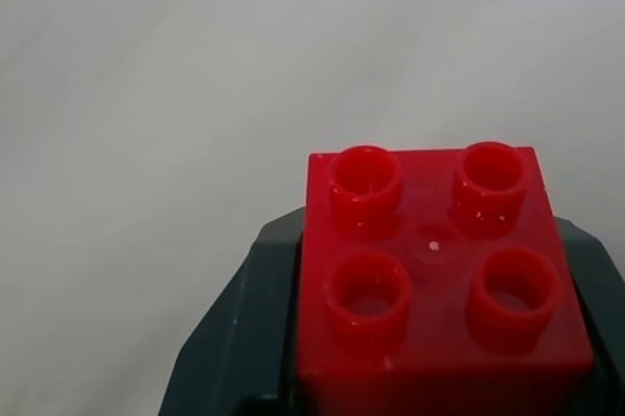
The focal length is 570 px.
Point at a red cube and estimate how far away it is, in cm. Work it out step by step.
Pixel: (444, 340)
Opposite edges: (299, 307), (576, 300)
Apparent span = sqrt((576 - 299)**2 + (307 - 300)**2) = 277 px
True span ~ 3.2 cm
Distance from the camera = focal length * true span / apparent span = 570 * 3.2 / 277 = 6.6 cm
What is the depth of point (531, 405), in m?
0.065
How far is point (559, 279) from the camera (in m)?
0.061
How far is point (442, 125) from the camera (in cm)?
13.3
